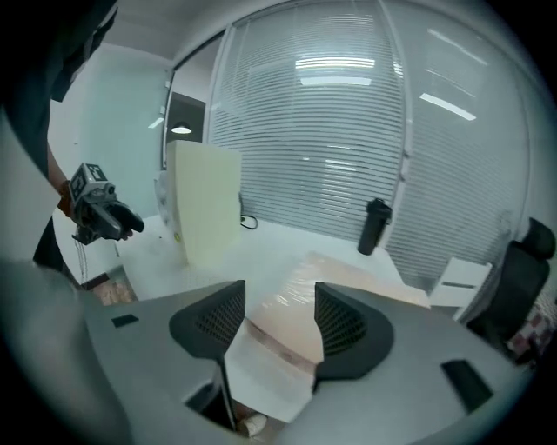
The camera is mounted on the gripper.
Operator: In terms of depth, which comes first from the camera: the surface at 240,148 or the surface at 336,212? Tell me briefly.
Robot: Closer: the surface at 336,212
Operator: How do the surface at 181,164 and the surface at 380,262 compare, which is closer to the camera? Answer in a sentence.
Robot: It's the surface at 181,164.
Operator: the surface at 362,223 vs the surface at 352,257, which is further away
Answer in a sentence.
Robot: I'd go with the surface at 362,223.
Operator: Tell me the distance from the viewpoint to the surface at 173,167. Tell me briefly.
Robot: Depth: 0.237 metres.
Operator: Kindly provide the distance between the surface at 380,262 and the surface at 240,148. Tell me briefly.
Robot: Around 0.870 metres, point to point.
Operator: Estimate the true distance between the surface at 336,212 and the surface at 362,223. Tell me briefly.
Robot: About 0.128 metres, straight-line.
